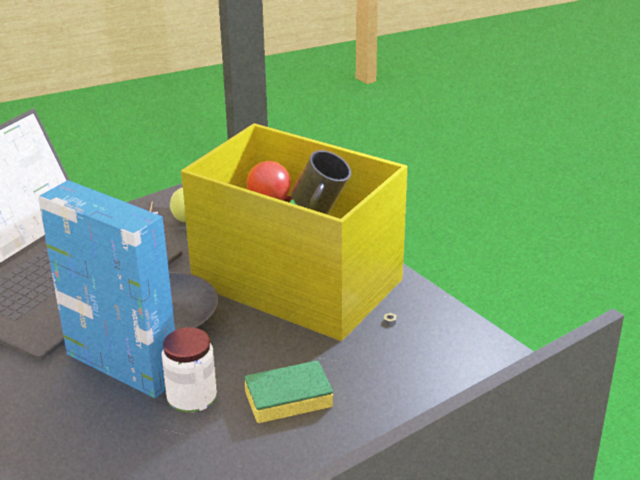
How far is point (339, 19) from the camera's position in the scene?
424.7 cm

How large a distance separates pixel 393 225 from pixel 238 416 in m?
0.408

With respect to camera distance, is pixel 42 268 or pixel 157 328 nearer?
pixel 157 328

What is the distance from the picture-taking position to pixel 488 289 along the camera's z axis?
2.749 meters

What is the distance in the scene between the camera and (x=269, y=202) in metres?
1.520

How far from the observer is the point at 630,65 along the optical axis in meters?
4.055

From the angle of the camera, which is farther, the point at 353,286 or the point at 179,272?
the point at 179,272

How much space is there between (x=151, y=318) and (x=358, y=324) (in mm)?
366

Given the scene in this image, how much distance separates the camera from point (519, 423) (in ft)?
4.385

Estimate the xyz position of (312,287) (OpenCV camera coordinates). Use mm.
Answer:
(-12, 74, 1556)

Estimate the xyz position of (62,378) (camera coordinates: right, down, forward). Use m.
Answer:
(-0.387, 0.208, 1.508)

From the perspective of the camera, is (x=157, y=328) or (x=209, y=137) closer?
(x=157, y=328)

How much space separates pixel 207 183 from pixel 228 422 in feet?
1.255

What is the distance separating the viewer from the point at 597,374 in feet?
4.628

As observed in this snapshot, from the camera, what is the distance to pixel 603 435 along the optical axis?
226.4 centimetres

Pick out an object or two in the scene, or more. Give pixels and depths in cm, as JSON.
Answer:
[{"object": "box", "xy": [109, 283], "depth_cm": 139.9}, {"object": "mug", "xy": [318, 185], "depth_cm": 154.7}]

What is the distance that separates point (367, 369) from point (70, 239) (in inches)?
18.85

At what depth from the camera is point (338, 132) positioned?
11.721 feet
